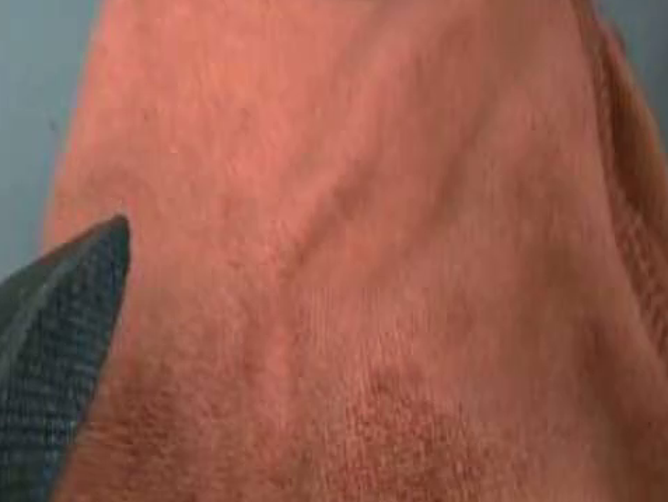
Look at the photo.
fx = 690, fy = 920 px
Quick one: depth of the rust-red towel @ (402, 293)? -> 0.157 m
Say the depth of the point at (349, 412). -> 0.139 m
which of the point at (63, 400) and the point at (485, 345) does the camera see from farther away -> the point at (485, 345)
